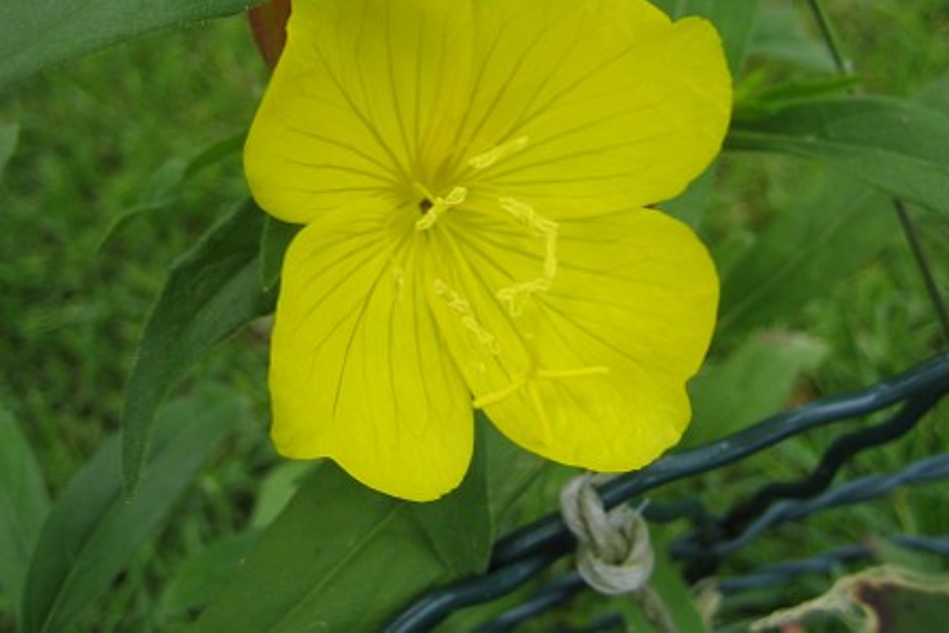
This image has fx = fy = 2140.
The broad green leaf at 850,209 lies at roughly 0.27 metres from the camera.
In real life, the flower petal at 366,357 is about 0.03 metres long.
